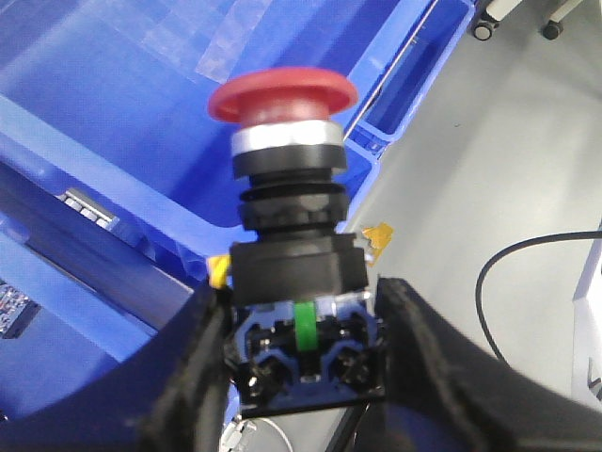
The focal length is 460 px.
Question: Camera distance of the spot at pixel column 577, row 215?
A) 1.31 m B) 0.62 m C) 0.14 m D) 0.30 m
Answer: A

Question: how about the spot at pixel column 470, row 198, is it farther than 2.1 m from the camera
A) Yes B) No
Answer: B

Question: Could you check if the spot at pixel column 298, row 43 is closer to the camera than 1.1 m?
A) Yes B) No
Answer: A

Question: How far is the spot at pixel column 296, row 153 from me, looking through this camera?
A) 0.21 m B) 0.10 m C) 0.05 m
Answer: B

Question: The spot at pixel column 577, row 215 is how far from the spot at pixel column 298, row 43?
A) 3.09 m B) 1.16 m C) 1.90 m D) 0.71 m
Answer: B

